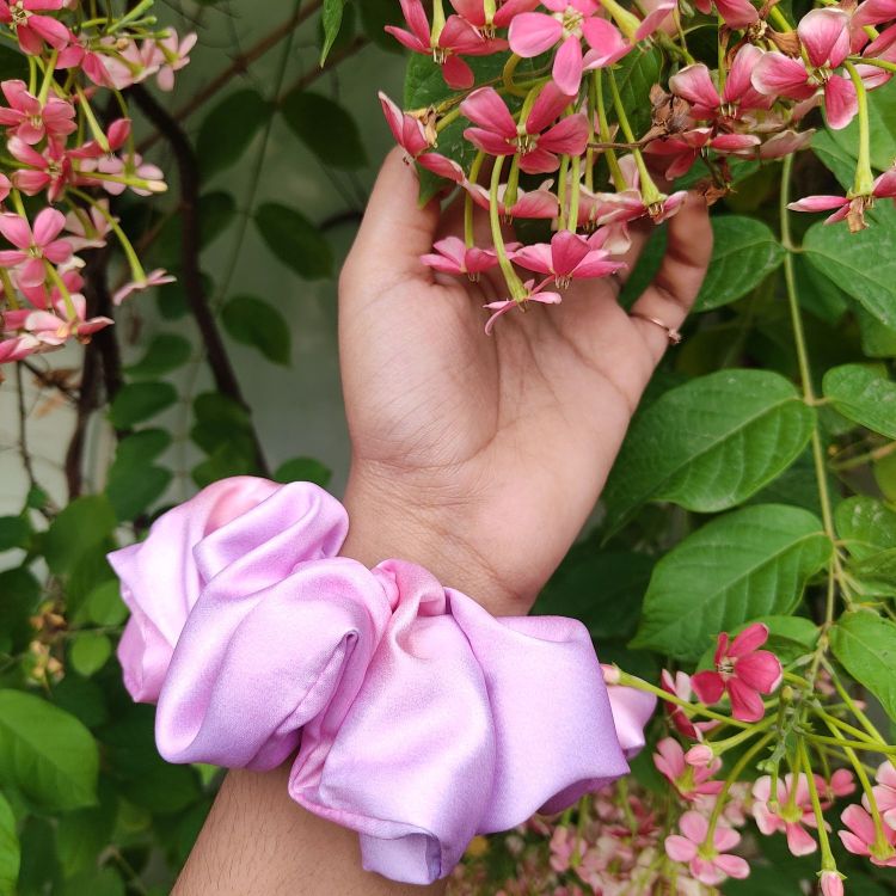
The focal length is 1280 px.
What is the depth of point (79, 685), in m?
0.445
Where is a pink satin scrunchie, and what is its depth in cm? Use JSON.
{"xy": [362, 677], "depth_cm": 31.5}
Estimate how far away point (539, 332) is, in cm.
37.8
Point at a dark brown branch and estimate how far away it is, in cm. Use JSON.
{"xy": [191, 253], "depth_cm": 51.9}
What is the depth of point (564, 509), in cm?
37.0
